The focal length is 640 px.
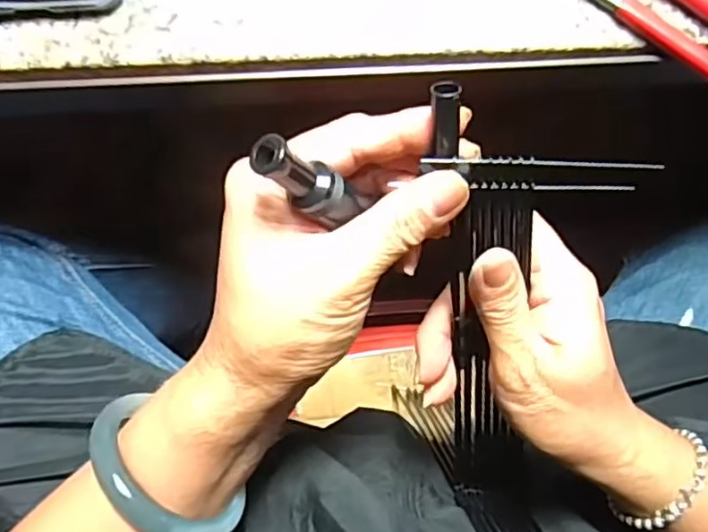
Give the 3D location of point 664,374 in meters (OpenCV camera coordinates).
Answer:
(0.241, 0.084, 0.470)

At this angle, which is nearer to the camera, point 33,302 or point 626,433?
point 626,433

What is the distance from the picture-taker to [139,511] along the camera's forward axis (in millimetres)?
246

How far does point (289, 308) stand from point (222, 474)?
84 mm

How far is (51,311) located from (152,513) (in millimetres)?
235

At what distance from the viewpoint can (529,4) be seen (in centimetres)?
31.6

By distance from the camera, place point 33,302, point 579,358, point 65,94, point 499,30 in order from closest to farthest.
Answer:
1. point 579,358
2. point 499,30
3. point 33,302
4. point 65,94

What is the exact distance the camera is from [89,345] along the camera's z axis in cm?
42.3

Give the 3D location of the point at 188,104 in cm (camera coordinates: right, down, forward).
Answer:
(-18.4, -18.4, 75.6)

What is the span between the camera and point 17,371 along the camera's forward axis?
0.406m

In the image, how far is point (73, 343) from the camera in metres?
0.421

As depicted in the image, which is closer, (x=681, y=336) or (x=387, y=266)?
(x=387, y=266)

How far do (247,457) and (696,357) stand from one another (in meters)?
0.372

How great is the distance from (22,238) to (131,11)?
22.7 cm

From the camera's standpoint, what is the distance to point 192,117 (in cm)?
76.3

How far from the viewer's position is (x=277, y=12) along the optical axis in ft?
1.054

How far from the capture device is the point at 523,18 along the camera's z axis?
316 mm

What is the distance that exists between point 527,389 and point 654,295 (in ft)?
1.062

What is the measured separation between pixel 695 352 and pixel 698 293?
0.170ft

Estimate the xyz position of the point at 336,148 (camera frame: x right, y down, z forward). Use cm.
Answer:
(-0.5, -4.1, 22.5)

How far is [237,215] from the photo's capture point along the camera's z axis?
229mm

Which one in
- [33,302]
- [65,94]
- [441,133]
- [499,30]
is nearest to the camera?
[441,133]

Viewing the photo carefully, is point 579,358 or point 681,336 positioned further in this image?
point 681,336
